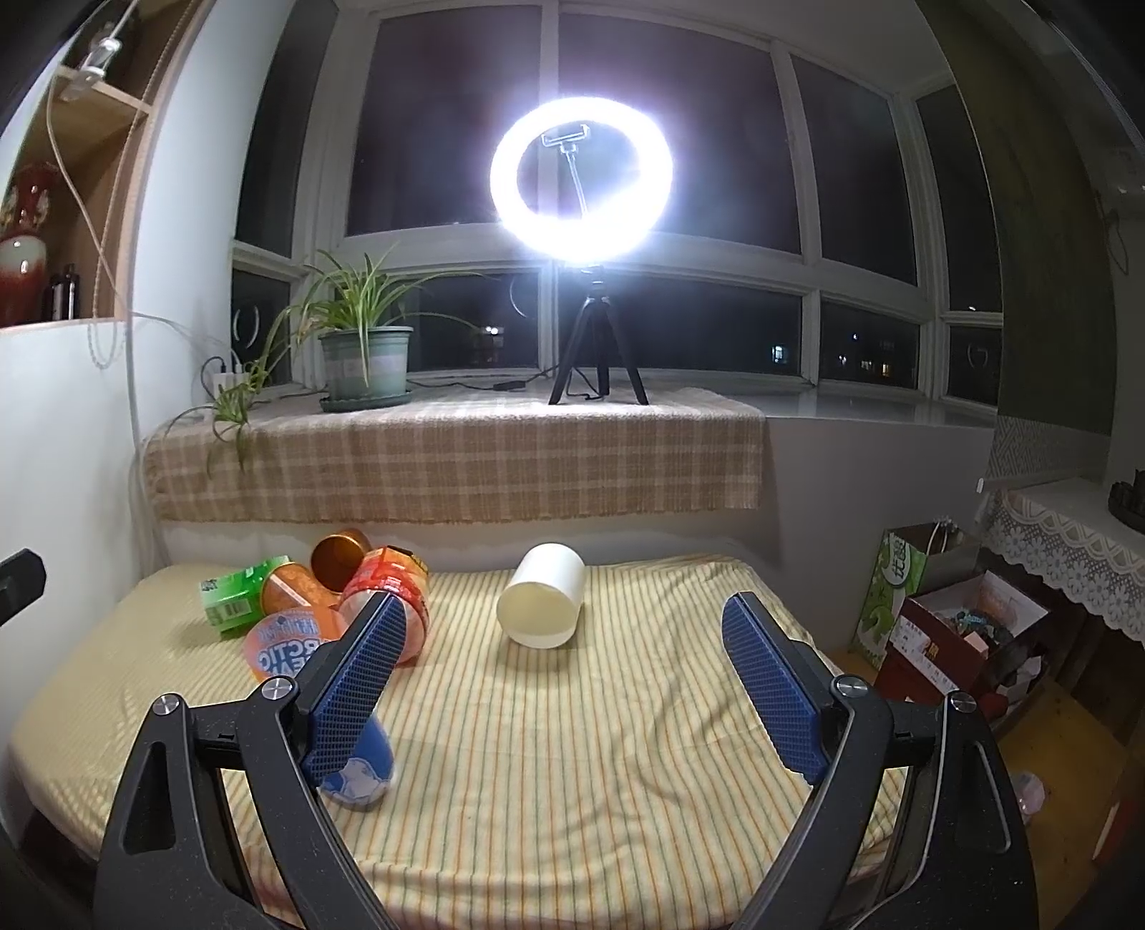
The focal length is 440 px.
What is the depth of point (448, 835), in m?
0.19
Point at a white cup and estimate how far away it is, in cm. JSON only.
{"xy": [538, 608], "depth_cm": 37.2}
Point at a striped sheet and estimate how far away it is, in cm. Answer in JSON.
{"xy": [606, 780], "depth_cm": 23.8}
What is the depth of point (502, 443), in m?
0.50
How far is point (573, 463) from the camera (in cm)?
51.8
